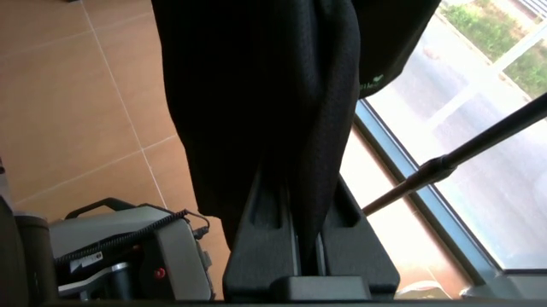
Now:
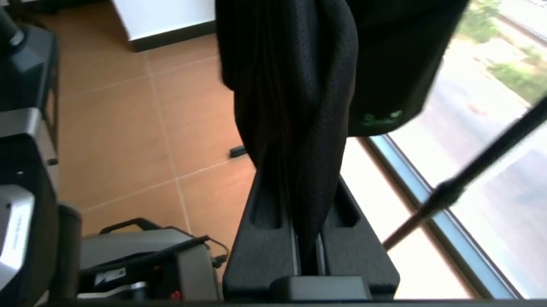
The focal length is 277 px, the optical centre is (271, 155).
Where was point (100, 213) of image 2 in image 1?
[61, 194]
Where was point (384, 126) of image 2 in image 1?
[364, 91]
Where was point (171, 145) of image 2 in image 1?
[130, 113]
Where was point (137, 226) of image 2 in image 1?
[107, 207]
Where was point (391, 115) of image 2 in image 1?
[373, 80]
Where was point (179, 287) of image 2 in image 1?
[164, 265]
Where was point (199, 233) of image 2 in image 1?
[176, 206]
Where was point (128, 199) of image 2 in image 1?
[91, 175]
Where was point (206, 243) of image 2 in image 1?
[185, 217]
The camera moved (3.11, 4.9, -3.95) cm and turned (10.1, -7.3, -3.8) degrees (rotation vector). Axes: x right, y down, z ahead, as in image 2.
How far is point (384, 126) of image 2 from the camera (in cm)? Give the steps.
In image 1: (364, 91)
Lens distortion: small
Corrected for the turn = (364, 91) rotated by (-10.1, 7.3, 3.8) degrees = (405, 147)
Parallax in x = 405 - 384 = 21 px
Pixels from centre = 405 - 271 = 134 px
Depth = (focal length * move right - pixels from centre * move ahead) / parallax = (277 * 3.11 - 134 * (-3.95)) / 21 = (861.47 - (-529.3)) / 21 = 1390.77 / 21 = 66.2 cm
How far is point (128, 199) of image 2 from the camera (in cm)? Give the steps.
In image 1: (91, 175)
Lens distortion: small
Corrected for the turn = (91, 175) rotated by (-10.1, 7.3, 3.8) degrees = (132, 212)
Parallax in y = 212 - 199 = 13 px
Pixels from centre = 212 - 155 = 57 px
Depth = (focal length * move down - pixels from centre * move ahead) / parallax = (277 * 4.9 - 57 * (-3.95)) / 13 = (1357.3 - (-225.15)) / 13 = 1582.45 / 13 = 121.7 cm
